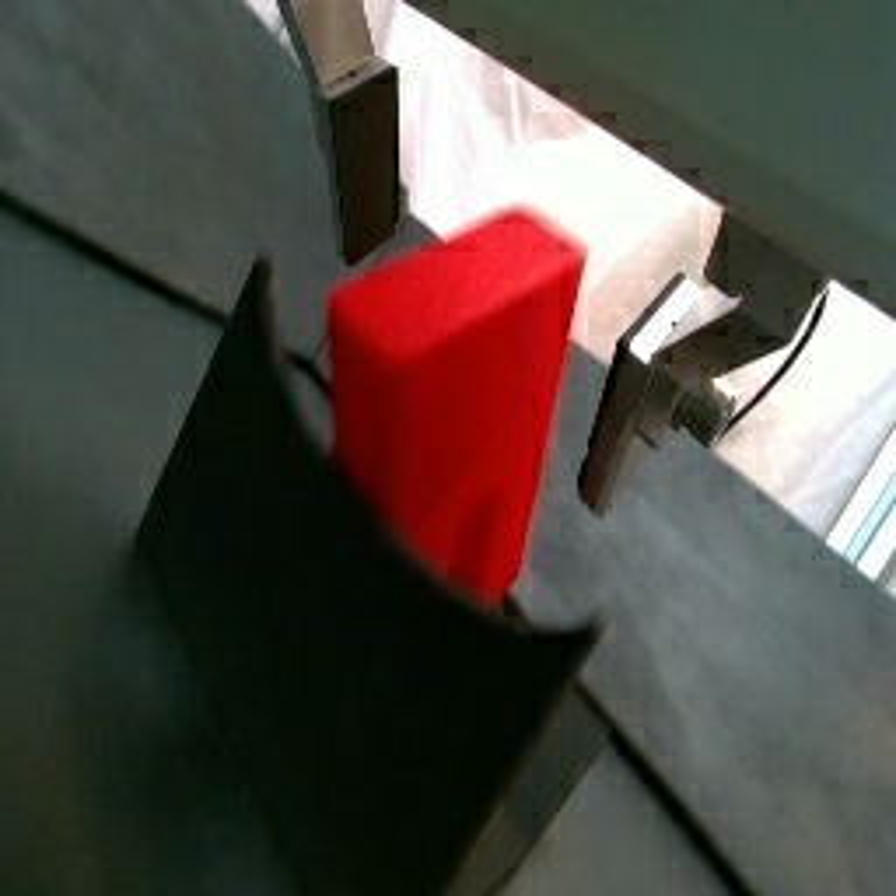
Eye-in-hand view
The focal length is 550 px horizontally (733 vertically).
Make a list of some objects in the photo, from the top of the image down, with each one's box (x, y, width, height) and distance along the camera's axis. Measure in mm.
1. red rectangular block: [329, 210, 255, 396], 115 mm
2. black curved holder: [140, 262, 466, 634], 111 mm

